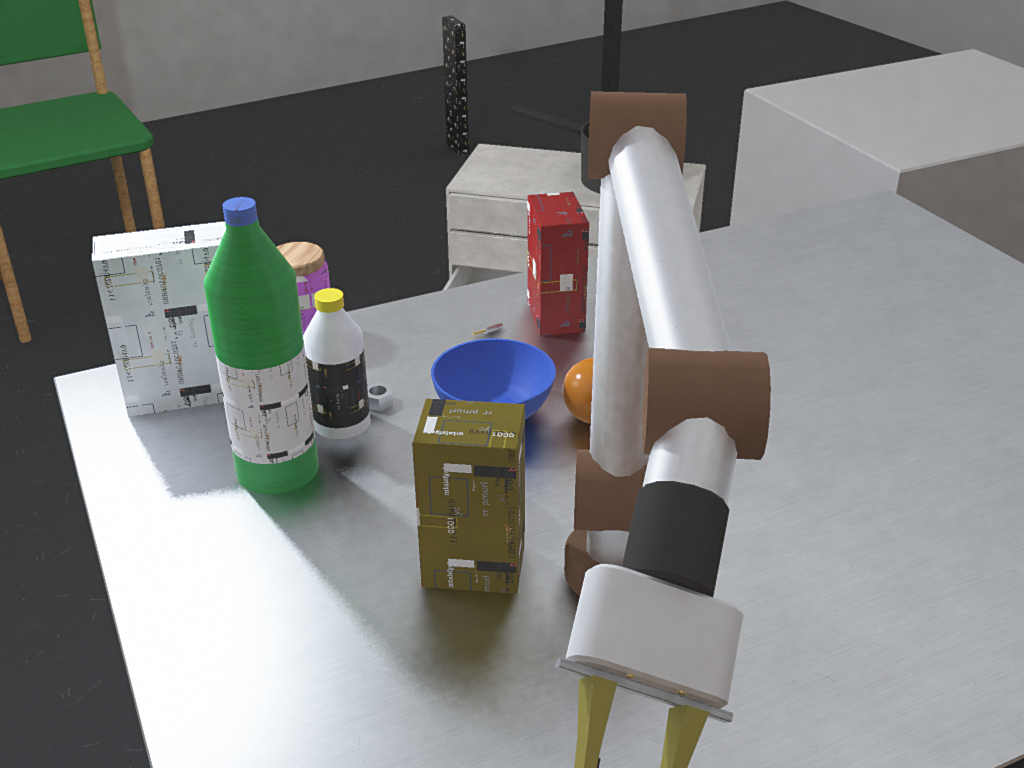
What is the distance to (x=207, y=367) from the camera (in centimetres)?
132.8

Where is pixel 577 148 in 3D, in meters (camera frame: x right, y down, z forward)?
(0.225, -0.808, 3.974)

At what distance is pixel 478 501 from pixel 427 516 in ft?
0.169

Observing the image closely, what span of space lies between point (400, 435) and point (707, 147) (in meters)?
2.922

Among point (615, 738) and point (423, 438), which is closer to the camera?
point (615, 738)

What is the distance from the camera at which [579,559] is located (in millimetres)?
1078

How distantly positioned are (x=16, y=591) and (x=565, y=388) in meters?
1.373

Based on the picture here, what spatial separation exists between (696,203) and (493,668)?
1.726m

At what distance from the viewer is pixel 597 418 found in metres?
1.025

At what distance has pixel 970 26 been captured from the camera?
466.0 cm

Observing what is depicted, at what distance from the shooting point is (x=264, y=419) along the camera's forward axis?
45.80 inches

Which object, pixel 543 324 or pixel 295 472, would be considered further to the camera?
pixel 543 324

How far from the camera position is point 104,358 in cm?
285.6

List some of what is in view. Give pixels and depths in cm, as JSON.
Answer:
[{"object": "nut", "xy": [380, 396], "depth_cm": 133.8}, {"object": "bottle", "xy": [260, 356], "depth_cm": 112.3}]

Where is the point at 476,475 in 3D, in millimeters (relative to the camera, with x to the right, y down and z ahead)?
(-31, 80, 1016)

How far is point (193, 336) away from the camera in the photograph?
4.273 ft

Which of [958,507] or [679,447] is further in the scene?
[958,507]

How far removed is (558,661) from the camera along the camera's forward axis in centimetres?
70.0
